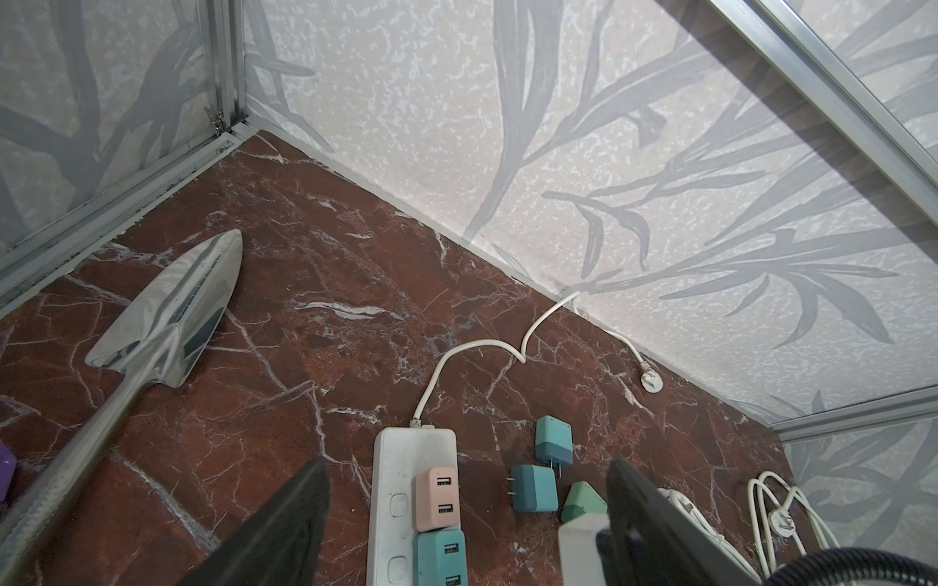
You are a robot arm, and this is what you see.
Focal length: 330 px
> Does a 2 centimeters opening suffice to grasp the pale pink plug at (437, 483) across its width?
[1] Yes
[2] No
[2] No
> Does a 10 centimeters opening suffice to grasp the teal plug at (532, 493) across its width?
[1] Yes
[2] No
[1] Yes
